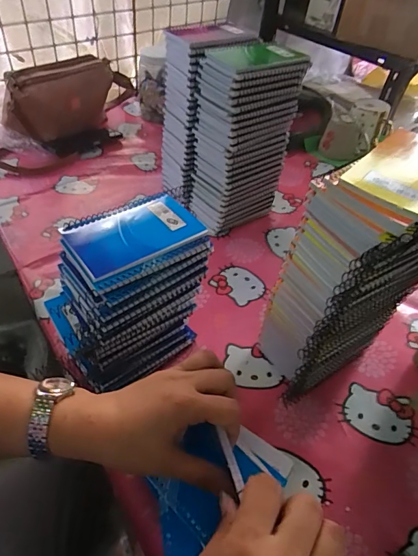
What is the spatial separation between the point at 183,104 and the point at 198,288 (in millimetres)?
360

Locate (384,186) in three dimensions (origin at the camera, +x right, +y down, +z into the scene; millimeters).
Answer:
(149, -79, 353)

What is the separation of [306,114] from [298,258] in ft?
2.68

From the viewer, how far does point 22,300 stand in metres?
1.21

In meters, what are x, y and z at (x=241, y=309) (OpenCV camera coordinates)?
(0.045, 0.046, 0.613)

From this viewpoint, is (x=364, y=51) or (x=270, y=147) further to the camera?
(x=364, y=51)

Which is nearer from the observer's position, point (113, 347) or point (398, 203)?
point (398, 203)

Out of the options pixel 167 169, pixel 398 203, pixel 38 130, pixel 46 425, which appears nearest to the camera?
pixel 46 425

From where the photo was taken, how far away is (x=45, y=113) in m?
0.84

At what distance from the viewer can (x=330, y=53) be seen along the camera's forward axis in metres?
1.51

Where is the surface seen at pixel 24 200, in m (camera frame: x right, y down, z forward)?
(-0.356, -0.151, 0.756)

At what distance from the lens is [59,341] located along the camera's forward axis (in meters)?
0.56

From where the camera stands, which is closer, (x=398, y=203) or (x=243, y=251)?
(x=398, y=203)

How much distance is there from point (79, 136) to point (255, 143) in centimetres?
46.5

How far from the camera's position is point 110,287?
37.1cm

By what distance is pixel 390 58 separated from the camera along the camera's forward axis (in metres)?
0.96

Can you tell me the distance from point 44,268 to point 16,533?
354 mm

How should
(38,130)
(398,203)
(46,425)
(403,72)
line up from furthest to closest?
(403,72)
(38,130)
(398,203)
(46,425)

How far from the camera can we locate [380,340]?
58.2 centimetres

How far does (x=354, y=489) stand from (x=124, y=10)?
1.11m

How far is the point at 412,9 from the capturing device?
34.62 inches

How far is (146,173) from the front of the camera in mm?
841

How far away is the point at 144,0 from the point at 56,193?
1.974 feet
